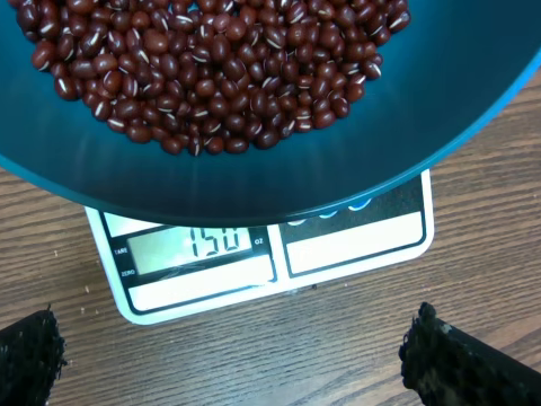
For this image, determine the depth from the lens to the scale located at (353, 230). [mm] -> 173mm or so.
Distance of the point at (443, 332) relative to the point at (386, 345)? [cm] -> Close to 12.2cm.
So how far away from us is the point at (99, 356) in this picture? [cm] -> 17.5cm from the camera.
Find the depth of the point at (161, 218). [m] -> It's about 0.076m away.
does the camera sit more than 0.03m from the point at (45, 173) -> Yes.
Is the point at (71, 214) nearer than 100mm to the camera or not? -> No.
